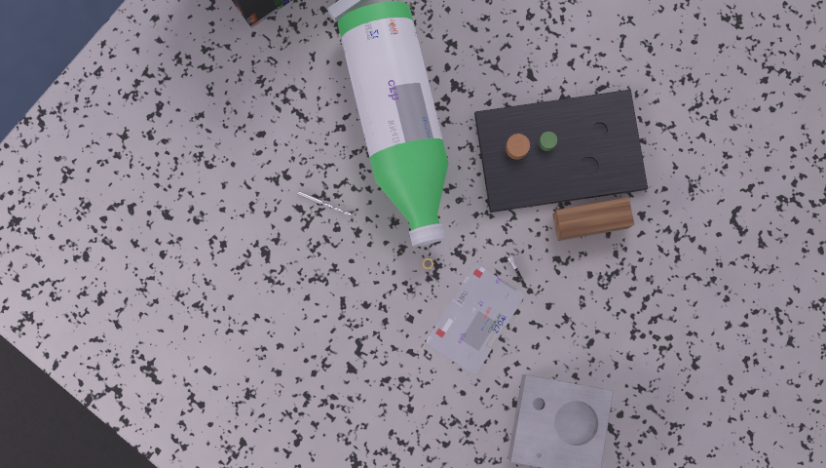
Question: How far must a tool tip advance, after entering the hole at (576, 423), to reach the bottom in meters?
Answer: 0.017

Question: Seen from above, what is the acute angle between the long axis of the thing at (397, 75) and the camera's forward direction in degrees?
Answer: 14

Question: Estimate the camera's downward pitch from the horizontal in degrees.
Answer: 83

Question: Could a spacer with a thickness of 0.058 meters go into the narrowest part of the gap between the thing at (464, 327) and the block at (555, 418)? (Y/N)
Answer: N

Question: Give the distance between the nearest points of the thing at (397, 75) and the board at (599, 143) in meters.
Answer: 0.038

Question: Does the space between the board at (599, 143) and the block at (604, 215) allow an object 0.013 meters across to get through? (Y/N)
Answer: N

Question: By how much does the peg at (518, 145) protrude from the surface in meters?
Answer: 0.015

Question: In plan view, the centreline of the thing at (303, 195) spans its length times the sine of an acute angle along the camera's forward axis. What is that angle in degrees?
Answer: 23

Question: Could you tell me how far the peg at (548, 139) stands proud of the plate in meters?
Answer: 0.013

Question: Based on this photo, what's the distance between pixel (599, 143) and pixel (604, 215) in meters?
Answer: 0.073

